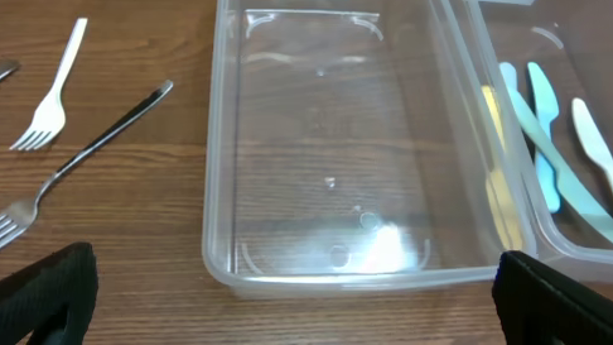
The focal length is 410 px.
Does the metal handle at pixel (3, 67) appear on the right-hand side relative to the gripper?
no
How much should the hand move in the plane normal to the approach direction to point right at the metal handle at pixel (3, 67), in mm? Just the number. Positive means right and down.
-271, 50
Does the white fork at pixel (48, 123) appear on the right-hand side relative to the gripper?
no
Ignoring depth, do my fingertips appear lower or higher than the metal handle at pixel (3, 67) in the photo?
lower
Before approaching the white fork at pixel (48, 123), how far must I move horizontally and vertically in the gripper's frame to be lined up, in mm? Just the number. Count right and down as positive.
-212, 84
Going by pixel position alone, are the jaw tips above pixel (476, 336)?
yes
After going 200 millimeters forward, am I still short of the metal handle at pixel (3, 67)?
yes
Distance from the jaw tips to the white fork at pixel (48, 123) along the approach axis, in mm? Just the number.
238
